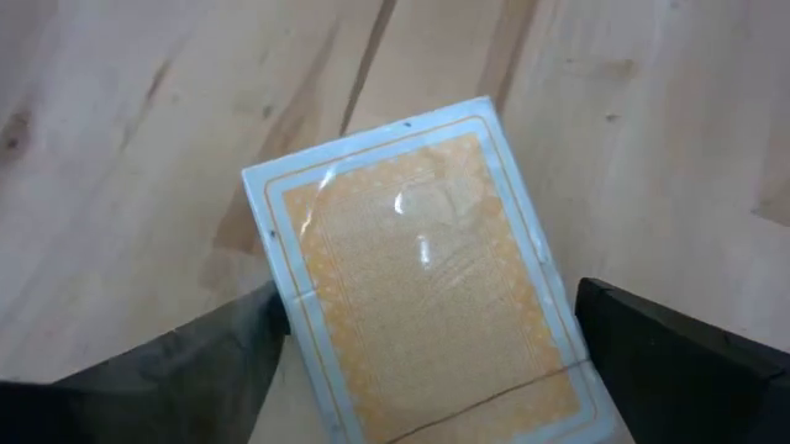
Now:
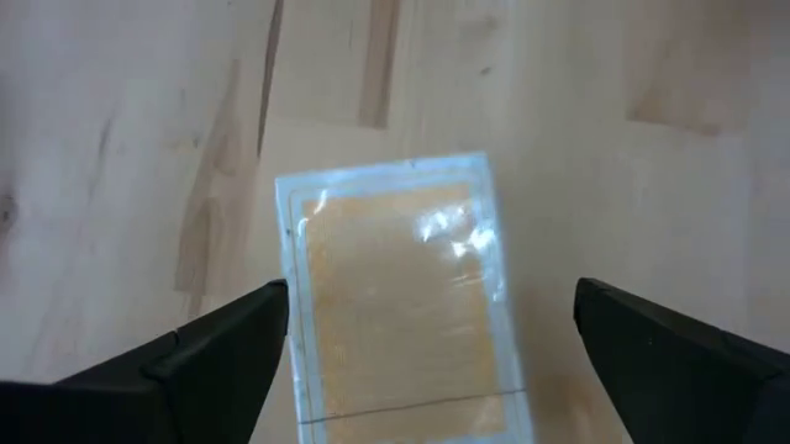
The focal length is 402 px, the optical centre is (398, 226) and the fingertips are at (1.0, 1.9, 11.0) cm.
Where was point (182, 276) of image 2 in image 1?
[211, 268]
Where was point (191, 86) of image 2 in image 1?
[273, 52]
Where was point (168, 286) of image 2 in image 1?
[193, 277]
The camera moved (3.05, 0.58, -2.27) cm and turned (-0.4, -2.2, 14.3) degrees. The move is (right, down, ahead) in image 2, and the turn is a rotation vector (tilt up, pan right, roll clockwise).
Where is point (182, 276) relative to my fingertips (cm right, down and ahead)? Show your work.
Match in image 1: (211, 268)
Lens distortion: small
Without the rotation = (211, 268) rotated by (0.4, 2.2, -14.3) degrees = (245, 307)
Shift in x = 245 − 182 = 63 px
Pixels from centre = 245 − 398 = -153 px
Depth = (focal length × move right − pixels from centre × move ahead) / shift = (402 × 3.05 − (-153) × (-2.27)) / 63 = (1226.1 − 347.31) / 63 = 878.79 / 63 = 13.9 cm
Right of the camera = (x − centre x) × depth / focal length = (182 − 398) × 13.9 / 402 = -7.5 cm
Down from the camera = (y − centre y) × depth / focal length = (276 − 226) × 13.9 / 402 = 1.7 cm
Offset = (right, down, depth) − fingertips = (-7.5, 1.7, 13.9) − (1.0, 1.9, 11.0) = (-8.5, -0.2, 2.9) cm
Between the fingers? no
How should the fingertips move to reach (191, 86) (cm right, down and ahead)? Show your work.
Match in image 1: (273, 52)
Lens distortion: small
Without the rotation = (273, 52) rotated by (0.4, 2.2, -14.3) degrees = (250, 85)
Shift in x = 250 − 191 = 59 px
Pixels from centre = 250 − 398 = -148 px
Depth = (focal length × move right − pixels from centre × move ahead) / shift = (402 × 3.05 − (-148) × (-2.27)) / 59 = (1226.1 − 335.96) / 59 = 890.14 / 59 = 15.1 cm
Right of the camera = (x − centre x) × depth / focal length = (191 − 398) × 15.1 / 402 = -7.8 cm
Down from the camera = (y − centre y) × depth / focal length = (86 − 226) × 15.1 / 402 = -5.3 cm
Offset = (right, down, depth) − fingertips = (-7.8, -5.3, 15.1) − (1.0, 1.9, 11.0) = (-8.8, -7.2, 4.1) cm
Between the fingers? no
